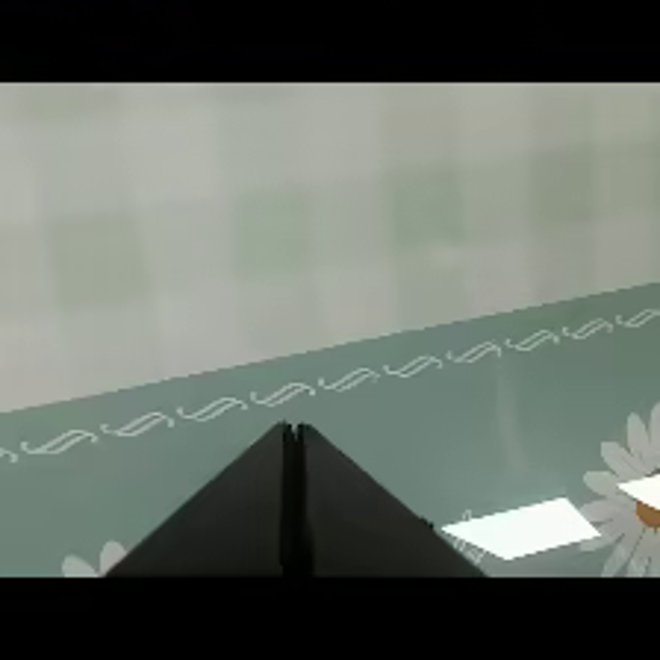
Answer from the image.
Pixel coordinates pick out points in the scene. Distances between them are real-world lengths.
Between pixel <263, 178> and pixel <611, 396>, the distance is 23.6 cm.
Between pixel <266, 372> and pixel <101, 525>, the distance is 10.5 cm.
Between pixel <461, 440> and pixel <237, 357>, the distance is 13.3 cm.
